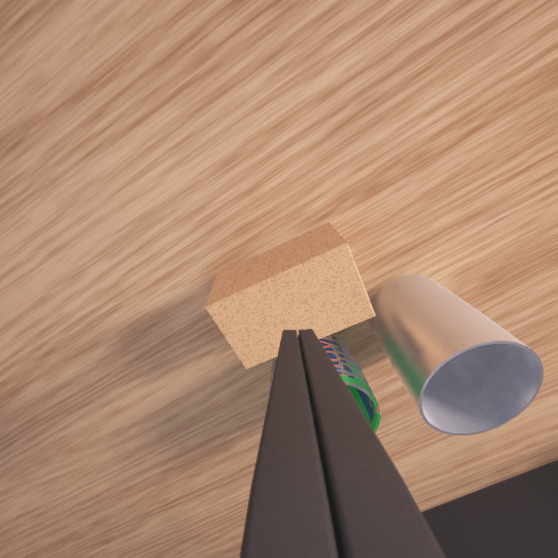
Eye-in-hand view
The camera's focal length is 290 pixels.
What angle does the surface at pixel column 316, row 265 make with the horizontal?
1 deg.
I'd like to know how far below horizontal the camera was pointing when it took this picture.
66 deg.
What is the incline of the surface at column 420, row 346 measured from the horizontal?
90 deg.
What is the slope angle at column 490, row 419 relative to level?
90 deg.
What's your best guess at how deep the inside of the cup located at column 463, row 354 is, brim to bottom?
0.063 m.
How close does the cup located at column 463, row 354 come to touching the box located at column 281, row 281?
0.016 m.
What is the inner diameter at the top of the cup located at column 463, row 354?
0.050 m.
